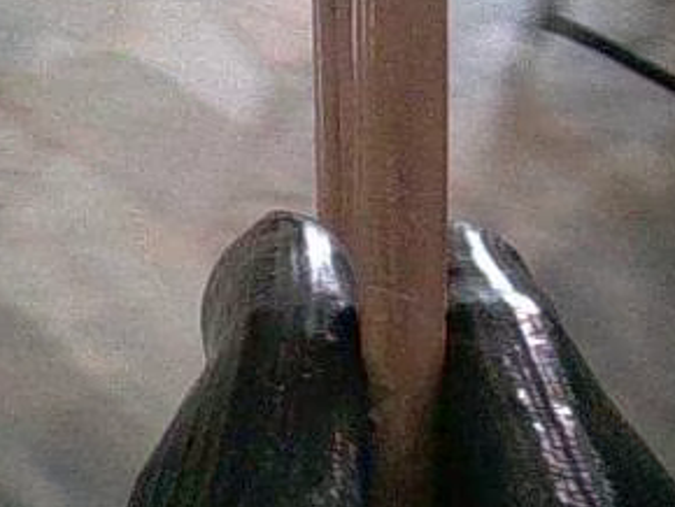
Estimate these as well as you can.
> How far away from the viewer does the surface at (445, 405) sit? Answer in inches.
It's 2.7 inches away.
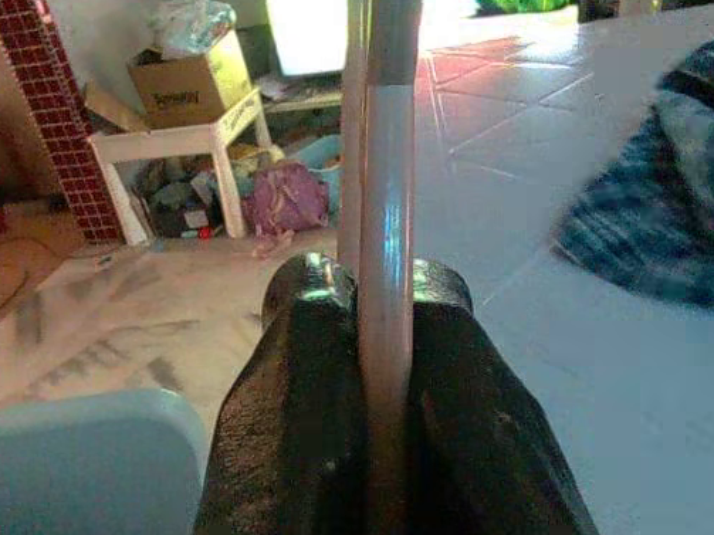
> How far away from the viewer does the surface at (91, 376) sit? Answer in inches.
It's 55.7 inches away.
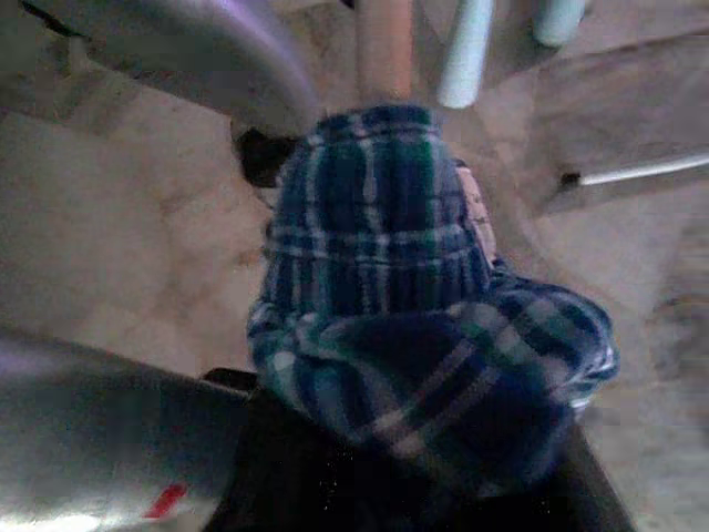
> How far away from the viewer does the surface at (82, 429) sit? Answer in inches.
It's 7.2 inches away.
